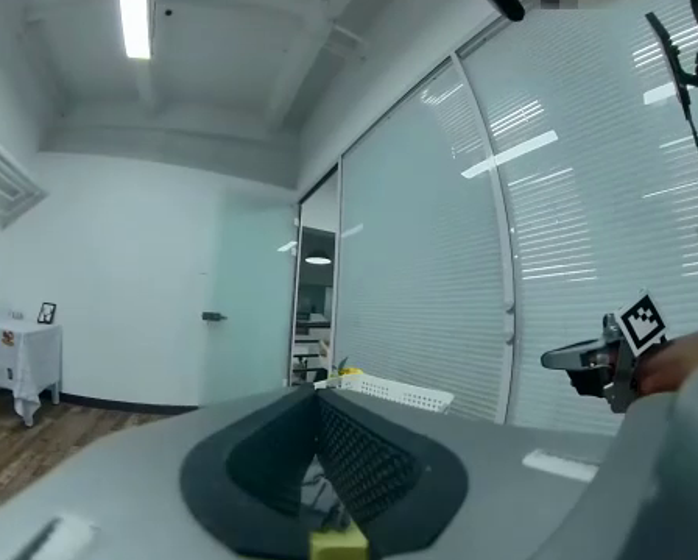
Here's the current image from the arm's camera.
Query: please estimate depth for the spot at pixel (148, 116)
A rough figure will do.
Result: I'd say 181 cm.
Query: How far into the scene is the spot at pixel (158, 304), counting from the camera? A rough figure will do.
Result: Depth: 180 cm.
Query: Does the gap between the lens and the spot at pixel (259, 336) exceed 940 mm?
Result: yes
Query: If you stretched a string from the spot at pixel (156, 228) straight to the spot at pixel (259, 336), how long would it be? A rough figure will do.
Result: Approximately 155 cm.
